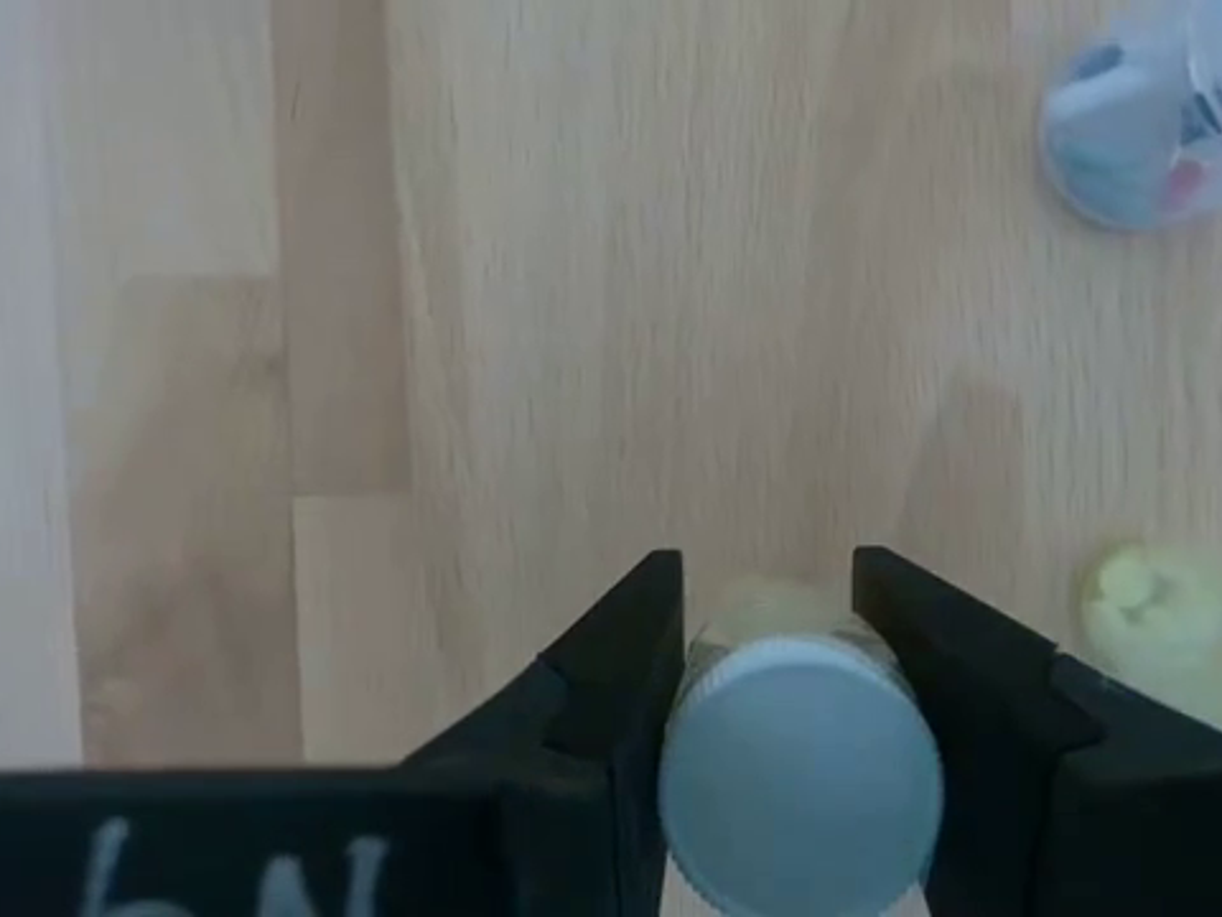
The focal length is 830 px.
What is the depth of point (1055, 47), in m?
0.138
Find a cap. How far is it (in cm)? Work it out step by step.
Position in the image: (803, 760)
Edge pixels: (660, 776), (940, 776)
Span in the image = 940 - 660 = 280 px
Real span ≈ 2.5 cm
Depth = focal length × real span / span in the image = 830 × 2.5 / 280 = 7.4 cm
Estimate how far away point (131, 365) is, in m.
0.178
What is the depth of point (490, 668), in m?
0.140
